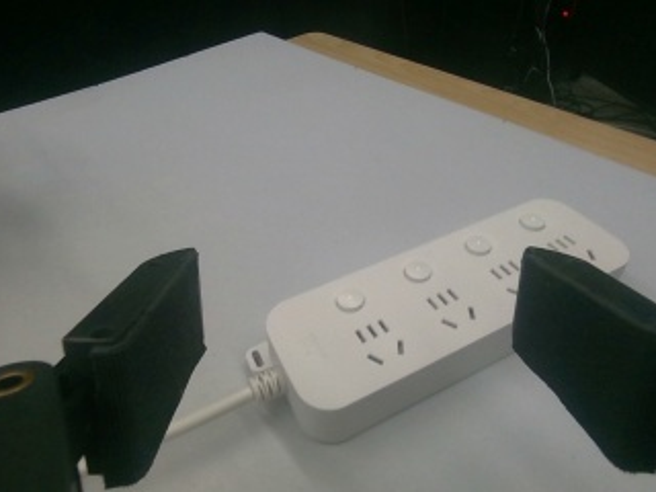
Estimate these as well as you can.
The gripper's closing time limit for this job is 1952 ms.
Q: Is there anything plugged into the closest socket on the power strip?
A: No, it's empty.
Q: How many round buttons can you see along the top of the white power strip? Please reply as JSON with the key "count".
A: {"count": 4}
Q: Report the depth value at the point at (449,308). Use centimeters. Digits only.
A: 21.9
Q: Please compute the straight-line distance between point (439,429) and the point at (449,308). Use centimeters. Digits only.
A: 5.6
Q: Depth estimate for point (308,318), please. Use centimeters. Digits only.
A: 21.8
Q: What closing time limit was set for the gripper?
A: The gripper's closing time limit is 1952 ms.
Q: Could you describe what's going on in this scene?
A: A white power strip with a cord lies on a pale tabletop, with the two dark jaws of a gripper in the foreground. The table has a light wooden edge, and the background is very dark with a few loose cables on the right.
